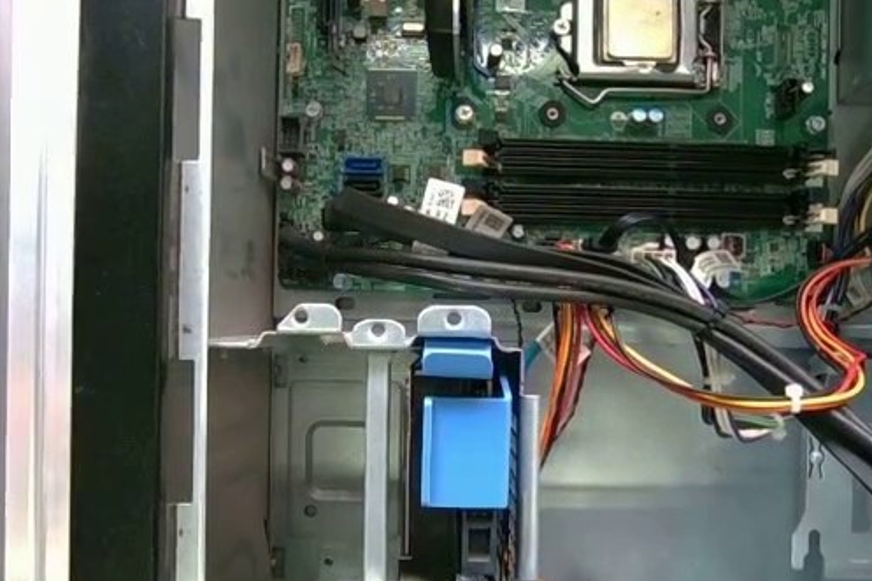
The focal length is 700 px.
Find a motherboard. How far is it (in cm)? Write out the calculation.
Pixel: (539, 72)
Edges: (281, 89), (828, 100)
Size in pixels = √((828 - 281)² + (100 - 89)²) = 547 px
Physical size ≈ 24.5 cm
Depth = focal length × physical size / size in pixels = 700 × 24.5 / 547 = 31.4 cm
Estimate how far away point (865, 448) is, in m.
0.219
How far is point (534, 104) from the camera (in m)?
0.306
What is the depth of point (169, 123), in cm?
15.0
